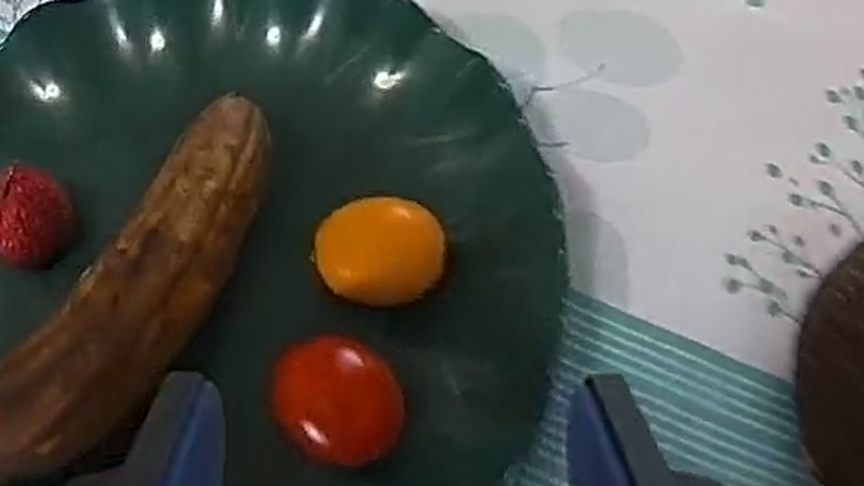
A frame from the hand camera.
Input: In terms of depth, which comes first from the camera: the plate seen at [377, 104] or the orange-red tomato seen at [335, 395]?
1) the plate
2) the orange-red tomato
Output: 2)
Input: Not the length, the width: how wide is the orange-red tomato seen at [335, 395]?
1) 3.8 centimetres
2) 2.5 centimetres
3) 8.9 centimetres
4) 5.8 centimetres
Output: 1)
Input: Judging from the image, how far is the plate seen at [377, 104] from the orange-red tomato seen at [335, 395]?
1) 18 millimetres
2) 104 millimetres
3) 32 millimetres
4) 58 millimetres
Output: 2)
